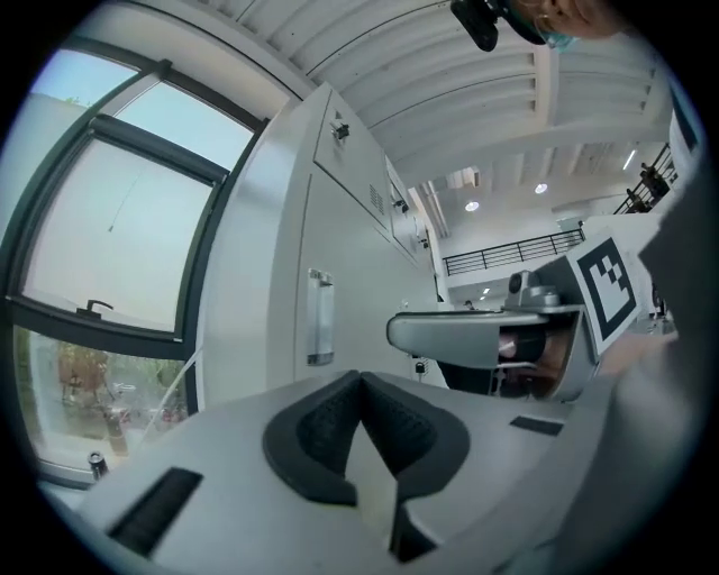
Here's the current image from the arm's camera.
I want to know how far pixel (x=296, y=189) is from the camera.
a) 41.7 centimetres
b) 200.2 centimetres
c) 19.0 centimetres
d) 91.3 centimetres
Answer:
c
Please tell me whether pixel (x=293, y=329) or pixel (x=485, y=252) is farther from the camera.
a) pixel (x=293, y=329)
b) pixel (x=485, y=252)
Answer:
b
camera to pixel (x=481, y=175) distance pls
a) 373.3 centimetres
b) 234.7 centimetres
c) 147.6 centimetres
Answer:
a
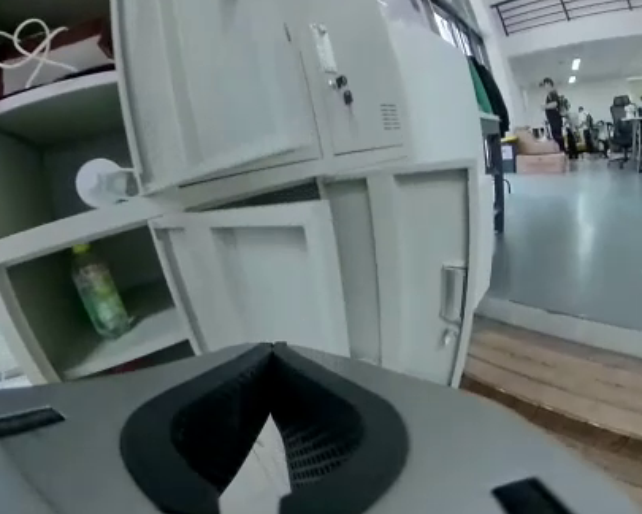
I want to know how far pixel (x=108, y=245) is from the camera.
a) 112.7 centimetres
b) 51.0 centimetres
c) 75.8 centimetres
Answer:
b
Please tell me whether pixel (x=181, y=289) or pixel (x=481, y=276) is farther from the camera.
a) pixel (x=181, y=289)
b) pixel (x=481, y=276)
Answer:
b
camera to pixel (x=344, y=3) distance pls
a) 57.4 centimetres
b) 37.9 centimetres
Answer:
b
